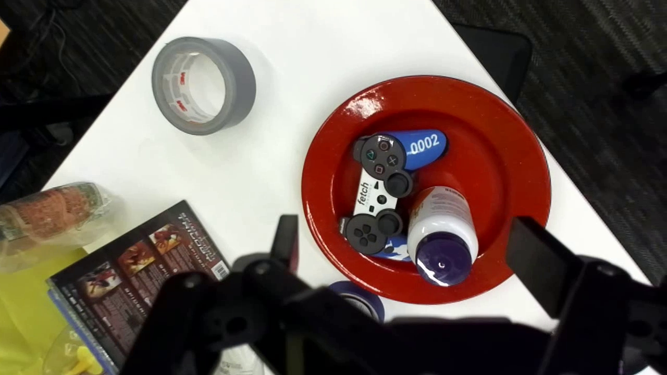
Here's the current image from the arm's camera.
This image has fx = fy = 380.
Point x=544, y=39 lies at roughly 1054 millimetres from the camera.
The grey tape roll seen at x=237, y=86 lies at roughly 404 millimetres from the camera.
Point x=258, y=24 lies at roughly 422 millimetres from the camera.
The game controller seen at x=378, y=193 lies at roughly 408 millimetres from the camera.
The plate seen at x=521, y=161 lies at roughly 392 millimetres from the camera.
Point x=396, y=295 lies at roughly 470 millimetres from the camera.
